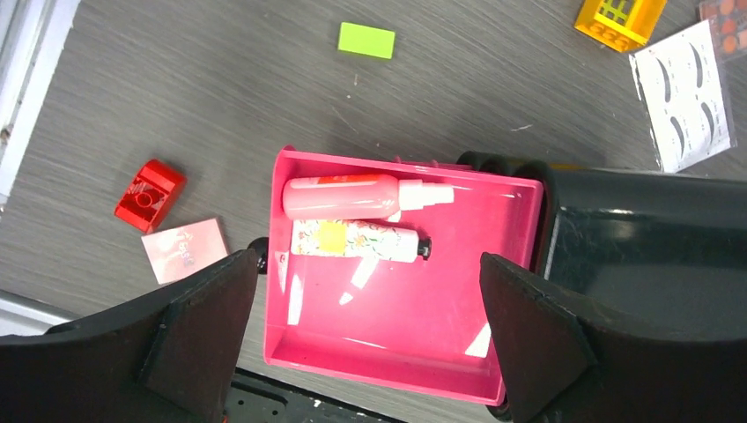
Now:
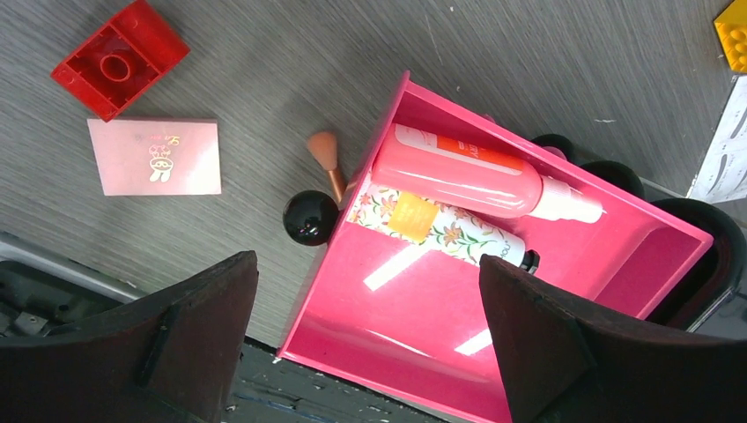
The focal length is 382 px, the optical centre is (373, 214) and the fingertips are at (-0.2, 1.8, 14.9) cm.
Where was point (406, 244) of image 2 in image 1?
[341, 260]
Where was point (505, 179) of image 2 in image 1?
[368, 189]
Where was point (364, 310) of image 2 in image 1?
[333, 321]
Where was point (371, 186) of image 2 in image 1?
[301, 225]
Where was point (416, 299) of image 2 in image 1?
[367, 302]
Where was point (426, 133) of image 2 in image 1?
[313, 178]
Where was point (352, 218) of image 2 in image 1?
[297, 251]
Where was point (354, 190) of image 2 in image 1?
[276, 230]
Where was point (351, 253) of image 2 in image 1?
[306, 277]
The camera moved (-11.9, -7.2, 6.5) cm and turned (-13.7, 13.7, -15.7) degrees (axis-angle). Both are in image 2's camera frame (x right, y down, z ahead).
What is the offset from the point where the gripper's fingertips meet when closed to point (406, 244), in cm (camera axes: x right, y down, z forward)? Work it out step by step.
Same point in image 1: (341, 260)
Lens distortion: small
Without the rotation = (341, 260) rotated by (13.7, -13.7, 15.7) degrees = (247, 145)
Disparity in x = 247 - 406 = -159 px
Pixels from centre = 247 - 373 = -126 px
Depth = (focal length · move right - pixels from centre · move ahead) / disparity = (382 · (-11.9) - (-126) · 6.5) / (-159) = (-4545.8 - (-819)) / (-159) = -3726.8 / (-159) = 23.4 cm
Right of the camera = (x - centre x) · depth / focal length = (406 - 373) · 23.4 / 382 = 2.0 cm
Down from the camera = (y - centre y) · depth / focal length = (244 - 214) · 23.4 / 382 = 1.8 cm
Offset = (right, down, depth) - fingertips = (2.0, 1.8, 23.4) - (-0.2, 1.8, 14.9) = (2.2, 0.0, 8.5) cm
Would the fingertips close on that exact spot? no
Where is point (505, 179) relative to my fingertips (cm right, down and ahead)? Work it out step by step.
Same point in image 1: (368, 189)
Lens distortion: small
Without the rotation = (368, 189) rotated by (13.7, -13.7, 15.7) degrees = (294, 79)
Disparity in x = 294 - 505 = -211 px
Pixels from centre = 294 - 373 = -79 px
Depth = (focal length · move right - pixels from centre · move ahead) / disparity = (382 · (-11.9) - (-79) · 6.5) / (-211) = (-4545.8 - (-513.5)) / (-211) = -4032.3 / (-211) = 19.1 cm
Right of the camera = (x - centre x) · depth / focal length = (505 - 373) · 19.1 / 382 = 6.6 cm
Down from the camera = (y - centre y) · depth / focal length = (179 - 214) · 19.1 / 382 = -1.8 cm
Offset = (right, down, depth) - fingertips = (6.6, -1.8, 19.1) - (-0.2, 1.8, 14.9) = (6.8, -3.6, 4.2) cm
Would the fingertips close on that exact spot? no
